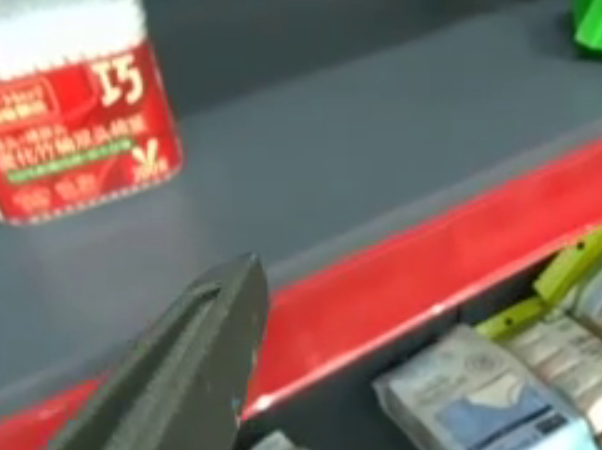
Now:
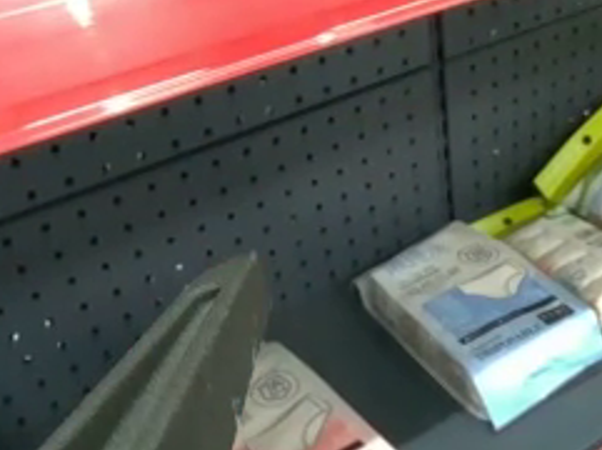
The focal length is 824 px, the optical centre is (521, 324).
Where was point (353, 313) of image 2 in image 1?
[372, 413]
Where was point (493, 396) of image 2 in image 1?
out of view
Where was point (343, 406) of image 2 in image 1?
out of view
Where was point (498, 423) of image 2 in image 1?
out of view
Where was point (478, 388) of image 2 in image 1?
out of view
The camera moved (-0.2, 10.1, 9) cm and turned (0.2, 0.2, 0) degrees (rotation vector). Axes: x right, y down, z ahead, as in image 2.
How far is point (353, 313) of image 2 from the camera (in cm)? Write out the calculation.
Same point in image 1: (372, 413)
Lens distortion: small
With the camera's turn undone = (372, 413) rotated by (-0.2, -0.2, 0) degrees = (369, 416)
Disparity in y = 416 − 313 = 103 px
Pixels from centre = 416 − 324 = 92 px
Depth = (focal length × move down − pixels from centre × move ahead) ÷ disparity = (824 × 10.1 − 92 × 9) ÷ 103 = (8322.4 − 828) ÷ 103 = 7494.4 ÷ 103 = 72.8 cm
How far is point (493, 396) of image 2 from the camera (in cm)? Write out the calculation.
Same point in image 1: out of view, so can't triangulate
Depth by eye ≈ 61.0 cm
